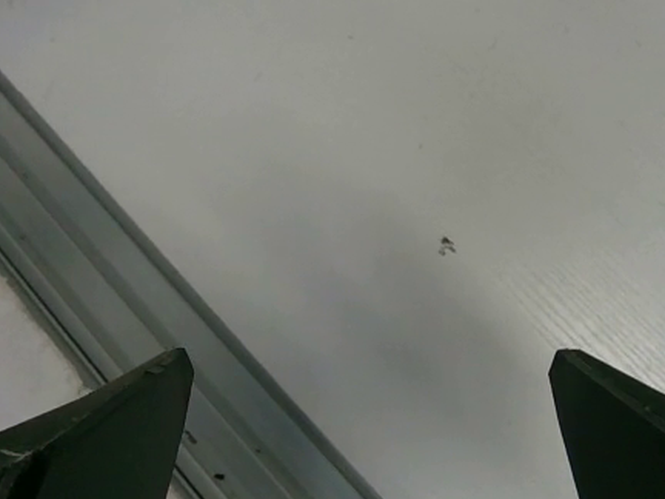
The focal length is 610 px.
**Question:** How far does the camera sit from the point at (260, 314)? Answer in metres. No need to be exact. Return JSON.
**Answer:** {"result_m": 0.33}

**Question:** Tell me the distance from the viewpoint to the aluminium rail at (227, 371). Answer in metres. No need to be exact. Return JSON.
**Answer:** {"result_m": 0.34}

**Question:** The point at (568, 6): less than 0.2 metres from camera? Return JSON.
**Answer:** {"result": false}

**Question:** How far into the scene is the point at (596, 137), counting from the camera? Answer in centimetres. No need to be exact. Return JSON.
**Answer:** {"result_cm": 30}

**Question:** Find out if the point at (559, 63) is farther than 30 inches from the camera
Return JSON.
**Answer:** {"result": false}

